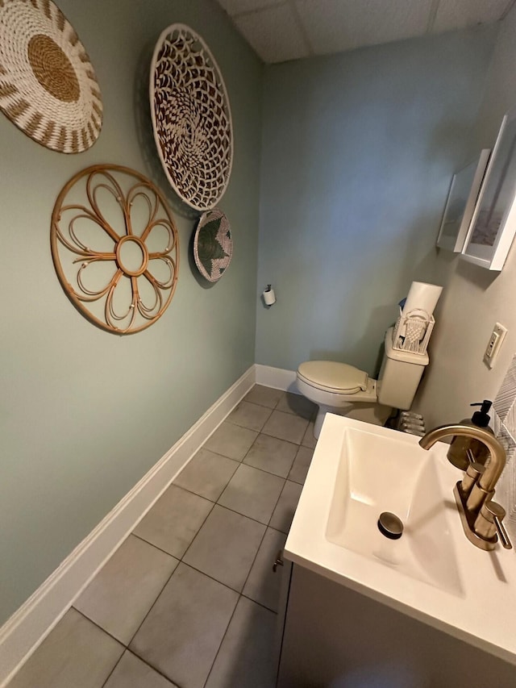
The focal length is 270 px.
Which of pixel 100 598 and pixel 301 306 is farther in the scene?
pixel 301 306

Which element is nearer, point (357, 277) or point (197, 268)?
point (197, 268)

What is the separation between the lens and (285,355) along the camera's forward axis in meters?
2.29

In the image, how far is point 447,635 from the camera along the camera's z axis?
44 centimetres

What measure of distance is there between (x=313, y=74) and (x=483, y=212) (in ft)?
4.38

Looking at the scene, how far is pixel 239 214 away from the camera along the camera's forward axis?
1.72 m

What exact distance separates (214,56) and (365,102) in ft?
2.82

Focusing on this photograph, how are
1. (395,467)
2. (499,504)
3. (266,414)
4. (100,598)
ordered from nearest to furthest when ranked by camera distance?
(499,504) < (395,467) < (100,598) < (266,414)

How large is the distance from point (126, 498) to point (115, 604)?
354 millimetres

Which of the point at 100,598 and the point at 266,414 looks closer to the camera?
the point at 100,598

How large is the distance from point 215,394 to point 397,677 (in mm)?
1484

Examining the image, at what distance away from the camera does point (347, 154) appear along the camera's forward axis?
1642 millimetres

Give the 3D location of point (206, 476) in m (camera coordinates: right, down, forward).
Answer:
(-0.29, 0.76, 1.54)

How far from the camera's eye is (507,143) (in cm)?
91

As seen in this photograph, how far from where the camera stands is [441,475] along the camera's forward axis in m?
0.70

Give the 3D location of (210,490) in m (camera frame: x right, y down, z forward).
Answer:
(-0.26, 0.80, 1.45)

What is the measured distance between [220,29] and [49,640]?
260cm

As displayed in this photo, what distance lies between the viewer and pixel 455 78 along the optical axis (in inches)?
53.6

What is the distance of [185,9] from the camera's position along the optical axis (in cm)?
108

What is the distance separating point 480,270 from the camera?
1.02 meters

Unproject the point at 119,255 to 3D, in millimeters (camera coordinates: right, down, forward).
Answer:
(-500, -321, 968)

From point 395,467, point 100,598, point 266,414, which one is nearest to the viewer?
point 395,467

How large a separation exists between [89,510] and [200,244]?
4.13ft
